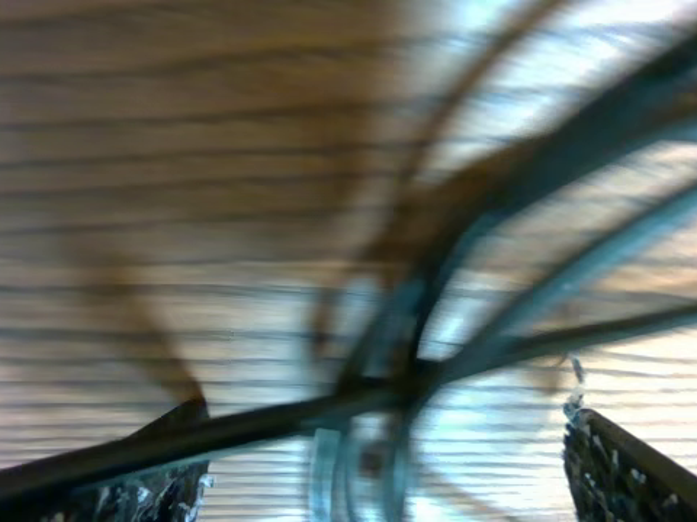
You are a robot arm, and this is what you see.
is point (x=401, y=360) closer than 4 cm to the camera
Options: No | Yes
No
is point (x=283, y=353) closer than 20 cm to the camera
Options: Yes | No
Yes
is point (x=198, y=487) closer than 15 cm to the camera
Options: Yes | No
Yes
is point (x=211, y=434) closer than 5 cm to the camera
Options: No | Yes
No
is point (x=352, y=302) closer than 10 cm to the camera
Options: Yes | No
Yes
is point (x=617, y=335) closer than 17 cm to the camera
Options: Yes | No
Yes
